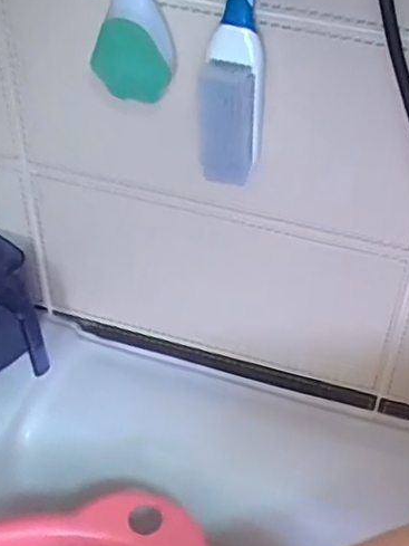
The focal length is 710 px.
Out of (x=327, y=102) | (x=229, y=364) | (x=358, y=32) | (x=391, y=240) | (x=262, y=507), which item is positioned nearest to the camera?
(x=358, y=32)

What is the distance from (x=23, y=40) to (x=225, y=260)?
21.1 centimetres

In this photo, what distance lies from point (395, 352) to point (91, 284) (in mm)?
259

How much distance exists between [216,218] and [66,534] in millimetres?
238

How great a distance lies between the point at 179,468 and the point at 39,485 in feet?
0.375

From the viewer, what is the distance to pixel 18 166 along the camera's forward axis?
559 mm

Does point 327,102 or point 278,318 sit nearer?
point 327,102

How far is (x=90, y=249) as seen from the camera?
590mm

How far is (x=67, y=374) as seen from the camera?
62.4 cm

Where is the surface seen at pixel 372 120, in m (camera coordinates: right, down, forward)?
(0.106, -0.097, 0.439)

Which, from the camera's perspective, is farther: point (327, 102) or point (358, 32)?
point (327, 102)

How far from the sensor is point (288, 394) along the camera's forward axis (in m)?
0.616

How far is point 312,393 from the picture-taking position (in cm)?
60.8

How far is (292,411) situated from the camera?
60.5cm

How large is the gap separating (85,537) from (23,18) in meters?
0.344

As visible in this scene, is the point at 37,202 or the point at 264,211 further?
the point at 37,202

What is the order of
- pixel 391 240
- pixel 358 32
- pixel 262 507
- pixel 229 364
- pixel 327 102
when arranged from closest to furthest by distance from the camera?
pixel 358 32
pixel 327 102
pixel 391 240
pixel 262 507
pixel 229 364

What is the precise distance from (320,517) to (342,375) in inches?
4.50

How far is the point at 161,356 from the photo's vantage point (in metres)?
0.644

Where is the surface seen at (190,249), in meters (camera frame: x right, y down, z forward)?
(-0.011, -0.018, 0.554)

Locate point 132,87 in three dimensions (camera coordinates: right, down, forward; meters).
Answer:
(-0.045, -0.116, 0.446)

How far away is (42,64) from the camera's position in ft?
1.605

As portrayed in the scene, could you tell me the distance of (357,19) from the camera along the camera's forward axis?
38.8 cm
